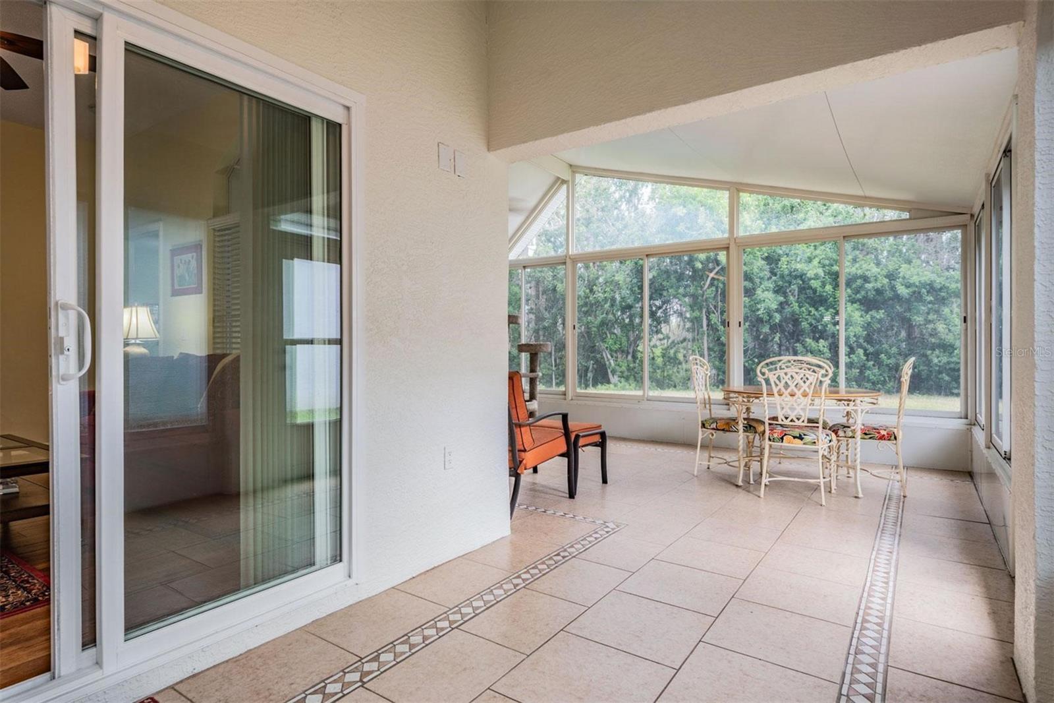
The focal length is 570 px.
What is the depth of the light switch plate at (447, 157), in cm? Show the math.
Opposite edges: (445, 143), (446, 171)
True size ~ 13.9 cm
Size in pixels = sqrt((446 - 445)**2 + (171 - 143)**2) = 28 px
Distance = focal length * true size / size in pixels = 570 * 13.9 / 28 = 283.0 cm
